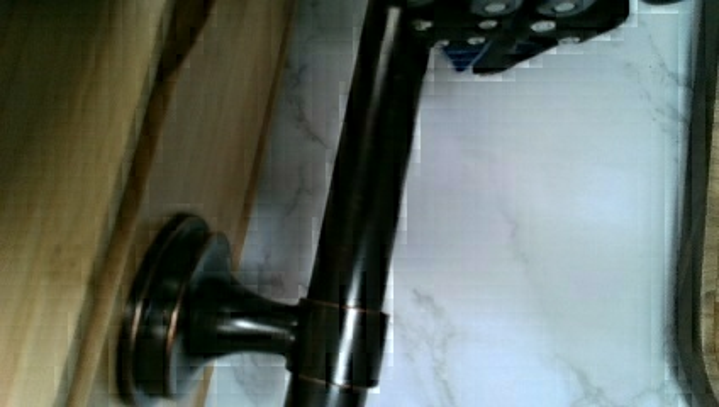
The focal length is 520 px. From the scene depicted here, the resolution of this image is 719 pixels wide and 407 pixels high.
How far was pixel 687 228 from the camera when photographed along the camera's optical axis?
23.1cm

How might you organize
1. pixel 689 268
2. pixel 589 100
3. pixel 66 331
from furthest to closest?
pixel 589 100, pixel 689 268, pixel 66 331

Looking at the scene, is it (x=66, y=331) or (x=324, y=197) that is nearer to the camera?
(x=66, y=331)

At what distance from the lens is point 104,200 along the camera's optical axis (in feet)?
0.33

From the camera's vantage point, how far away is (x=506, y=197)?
0.775 ft

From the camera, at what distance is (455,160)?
0.783 feet

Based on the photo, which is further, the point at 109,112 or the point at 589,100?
the point at 589,100

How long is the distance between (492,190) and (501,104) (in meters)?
0.04

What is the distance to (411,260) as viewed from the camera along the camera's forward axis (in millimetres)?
230

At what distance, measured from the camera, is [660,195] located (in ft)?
0.78

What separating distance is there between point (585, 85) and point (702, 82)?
53mm

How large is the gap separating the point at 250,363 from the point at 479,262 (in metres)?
0.11

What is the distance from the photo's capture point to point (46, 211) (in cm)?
9.9

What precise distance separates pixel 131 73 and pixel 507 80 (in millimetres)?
184

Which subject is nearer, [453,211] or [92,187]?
[92,187]

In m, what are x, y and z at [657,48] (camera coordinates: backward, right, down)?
(-0.252, 0.139, -0.072)

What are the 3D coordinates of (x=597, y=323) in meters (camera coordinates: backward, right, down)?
(-0.227, 0.099, 0.054)

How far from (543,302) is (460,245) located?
43 millimetres

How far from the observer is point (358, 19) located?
24.9cm

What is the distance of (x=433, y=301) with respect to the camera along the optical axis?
0.23m

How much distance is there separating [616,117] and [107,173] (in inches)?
8.72

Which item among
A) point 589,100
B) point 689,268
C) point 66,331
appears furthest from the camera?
point 589,100

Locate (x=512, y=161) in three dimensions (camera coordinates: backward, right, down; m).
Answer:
(-0.239, 0.066, -0.016)
